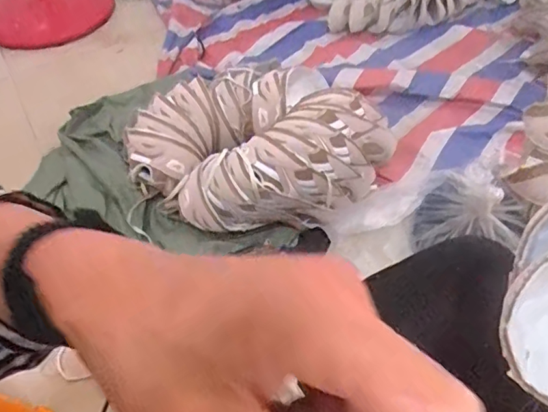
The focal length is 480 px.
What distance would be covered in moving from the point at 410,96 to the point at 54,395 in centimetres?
100.6

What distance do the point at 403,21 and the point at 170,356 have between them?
144.8 centimetres

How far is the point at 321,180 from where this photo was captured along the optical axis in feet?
2.921

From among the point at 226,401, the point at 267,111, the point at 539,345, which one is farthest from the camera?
the point at 267,111

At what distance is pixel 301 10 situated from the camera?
5.276 feet

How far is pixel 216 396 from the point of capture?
114 mm

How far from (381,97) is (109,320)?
117.6 cm

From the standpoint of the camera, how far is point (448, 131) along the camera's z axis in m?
1.110

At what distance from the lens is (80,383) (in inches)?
31.96

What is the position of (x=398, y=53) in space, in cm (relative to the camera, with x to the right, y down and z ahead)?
(35.5, -43.3, 137.2)

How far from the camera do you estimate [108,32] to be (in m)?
1.736

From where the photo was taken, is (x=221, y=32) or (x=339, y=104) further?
(x=221, y=32)

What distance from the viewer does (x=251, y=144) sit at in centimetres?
91.1

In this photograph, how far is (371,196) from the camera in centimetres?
96.9

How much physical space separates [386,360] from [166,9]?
177.6 centimetres

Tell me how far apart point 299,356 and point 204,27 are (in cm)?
151.7

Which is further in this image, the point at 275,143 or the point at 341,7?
the point at 341,7

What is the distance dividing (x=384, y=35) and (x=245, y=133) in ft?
2.036

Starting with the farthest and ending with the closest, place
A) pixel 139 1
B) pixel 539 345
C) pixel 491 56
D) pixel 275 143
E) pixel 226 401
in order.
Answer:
1. pixel 139 1
2. pixel 491 56
3. pixel 275 143
4. pixel 539 345
5. pixel 226 401

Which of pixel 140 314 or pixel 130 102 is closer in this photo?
pixel 140 314

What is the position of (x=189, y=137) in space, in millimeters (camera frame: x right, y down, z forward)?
(-181, -145, 1026)

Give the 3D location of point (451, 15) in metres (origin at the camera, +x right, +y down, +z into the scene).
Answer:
(0.520, -0.558, 1.412)

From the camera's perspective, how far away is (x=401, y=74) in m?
1.198
